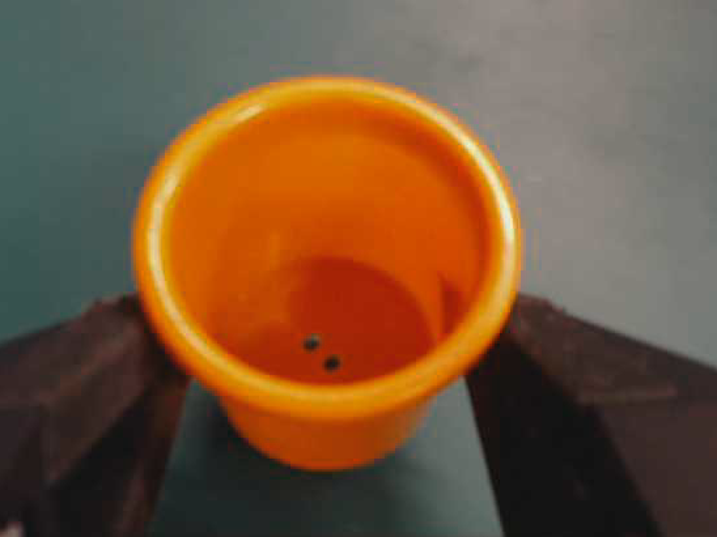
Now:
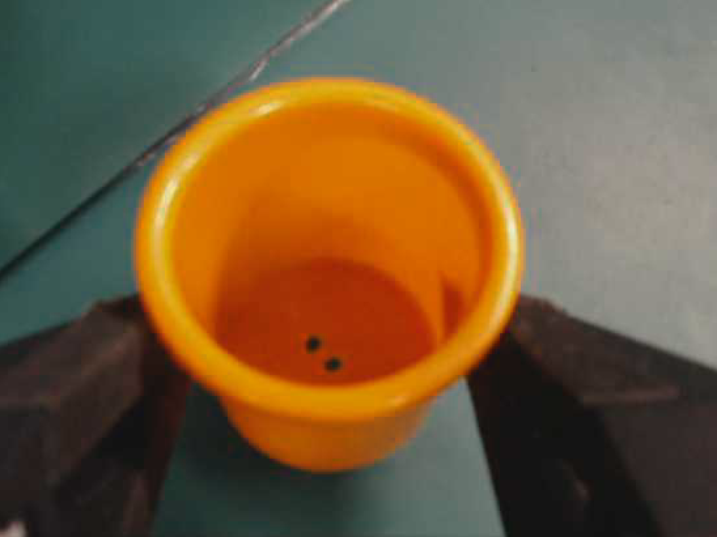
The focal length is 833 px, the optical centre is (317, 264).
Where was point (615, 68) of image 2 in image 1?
out of view
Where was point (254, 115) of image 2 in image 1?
moved
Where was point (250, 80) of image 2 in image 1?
out of view
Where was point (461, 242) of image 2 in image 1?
moved
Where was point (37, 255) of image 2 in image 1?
out of view
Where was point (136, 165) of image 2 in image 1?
out of view
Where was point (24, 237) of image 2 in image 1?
out of view
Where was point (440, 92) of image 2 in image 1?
out of view
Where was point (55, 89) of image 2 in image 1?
out of view
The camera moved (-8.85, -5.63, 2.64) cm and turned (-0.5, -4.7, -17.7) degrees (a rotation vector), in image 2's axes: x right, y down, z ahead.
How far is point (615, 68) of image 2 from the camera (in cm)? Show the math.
Same point in image 1: out of view, so can't triangulate
Estimated depth: about 22.1 cm
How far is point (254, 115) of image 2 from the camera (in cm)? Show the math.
Same point in image 1: it moved, so can't triangulate
Estimated depth: about 12.7 cm
